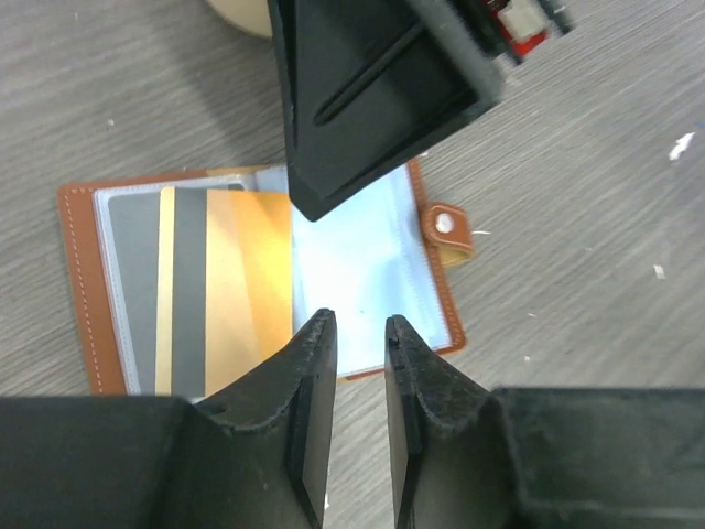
Question: Is the spot at pixel 468,153 at a shallower depth than the glossy grey-and-gold plastic card seen at 218,287? Write 1 for yes and 0 for no.
Answer: 0

Question: From the brown stitched-leather card holder seen at 361,265, how far is the grey wood-grain table seen at 616,220? Tell me briefly.
Answer: 17 centimeters

Question: From this vantage point, how far off is the brown stitched-leather card holder seen at 361,265? Tell me briefly.
Answer: 22 centimeters.

Question: Estimate the true distance between the glossy grey-and-gold plastic card seen at 218,287 and the spot at pixel 521,319. Tell me briefly.
Answer: Around 15 centimeters.

Question: Out of the spot at pixel 246,289 and the grey wood-grain table seen at 616,220, which is closer in? Tell me briefly.
Answer: The spot at pixel 246,289 is closest.

Question: Depth of the spot at pixel 14,176 from the viewer? Tell me briefly.
Answer: Its depth is about 19 centimeters.

